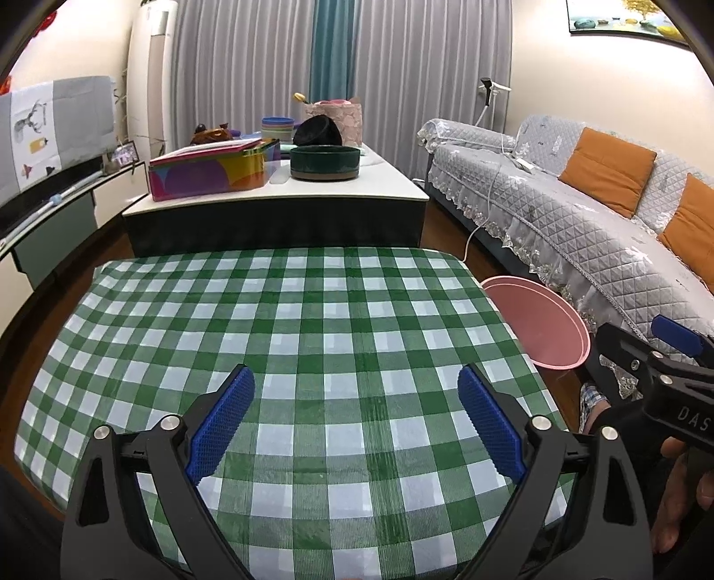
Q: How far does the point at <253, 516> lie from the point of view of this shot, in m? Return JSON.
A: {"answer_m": 0.144}
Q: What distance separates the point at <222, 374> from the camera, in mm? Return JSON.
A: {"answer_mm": 253}
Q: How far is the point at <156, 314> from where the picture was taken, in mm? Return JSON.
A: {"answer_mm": 311}
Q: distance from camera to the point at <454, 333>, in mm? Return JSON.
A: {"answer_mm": 323}
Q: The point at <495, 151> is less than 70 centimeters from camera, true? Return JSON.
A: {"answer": false}
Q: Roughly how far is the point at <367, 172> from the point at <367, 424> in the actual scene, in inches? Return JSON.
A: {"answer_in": 20.5}
